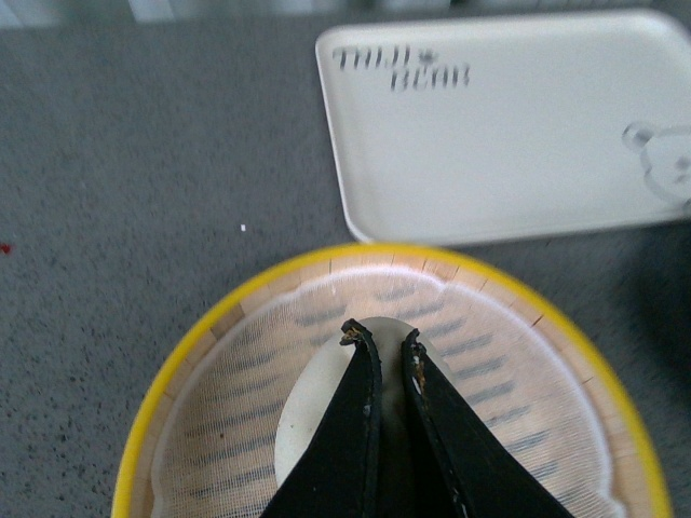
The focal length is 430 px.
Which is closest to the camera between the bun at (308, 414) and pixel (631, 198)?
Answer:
The bun at (308, 414)
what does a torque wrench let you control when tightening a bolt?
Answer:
how much torque is applied
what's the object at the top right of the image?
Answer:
It's a white tray with a bear drawing and some lettering on it.
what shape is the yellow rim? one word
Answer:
round
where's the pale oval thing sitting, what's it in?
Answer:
in the yellow-rimmed basket
